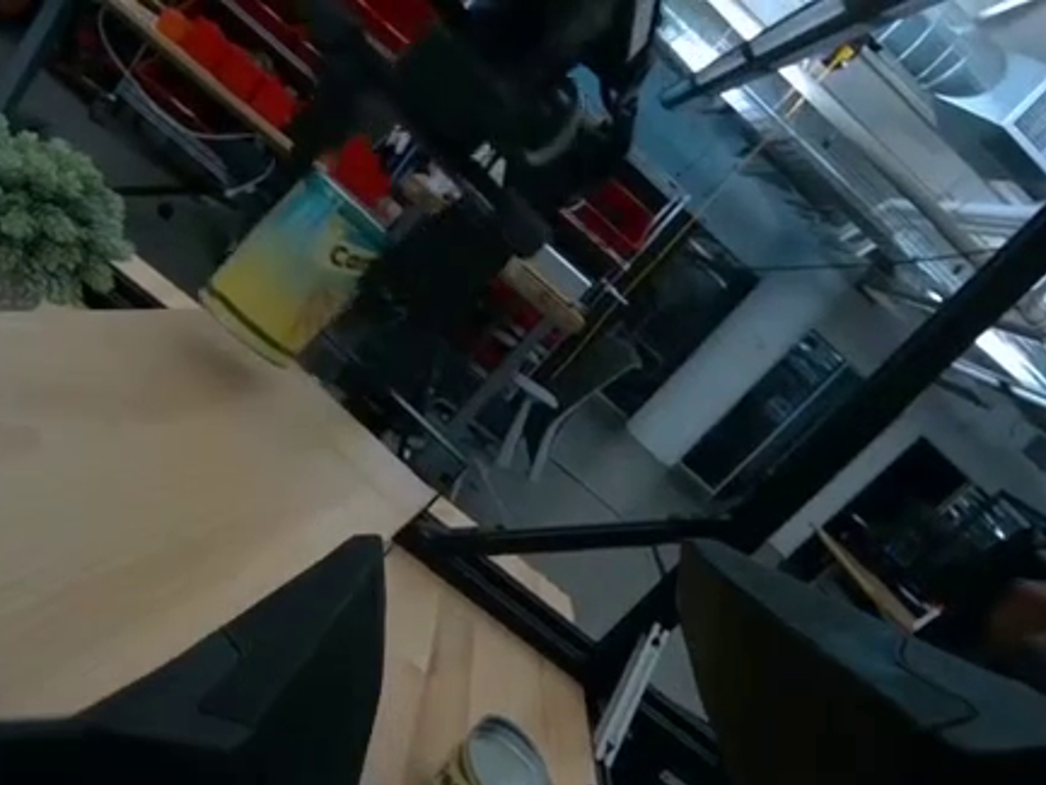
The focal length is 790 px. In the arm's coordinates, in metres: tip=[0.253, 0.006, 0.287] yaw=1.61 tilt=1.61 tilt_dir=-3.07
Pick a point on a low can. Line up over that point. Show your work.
Low can: at (494, 776)
Going straight down, the gripper lands: below the image
Offset right in the image ~ 0.203 m
Offset up in the image ~ 0.326 m
Image right, in the arm's axes = (cos(yaw), sin(yaw)) = (cos(1.61), sin(1.61)) = (-0.039, 0.999)
Image up, in the arm's axes = (-sin(yaw), cos(yaw)) = (-0.999, -0.039)
Move = offset right * image right + offset up * image up = 0.203 * (-0.039, 0.999) + 0.326 * (-0.999, -0.039) = (-0.334, 0.190) m
Goal = tip + move = (0.253, 0.006) + (-0.334, 0.190) = (-0.081, 0.196) m
Distance to move = sqrt((-0.334)**2 + 0.190**2) = 0.384 m
Already lined up (within 0.02 m)? 0.384 >= 0.02, so no
